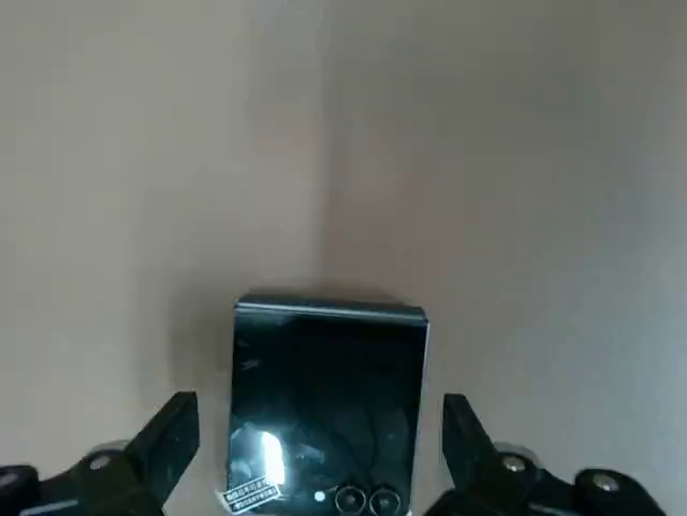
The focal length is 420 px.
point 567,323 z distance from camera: 16 cm.
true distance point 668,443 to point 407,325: 12 cm.
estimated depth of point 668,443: 16 cm.
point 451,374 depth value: 16 cm.
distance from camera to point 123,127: 16 cm.
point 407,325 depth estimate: 15 cm.
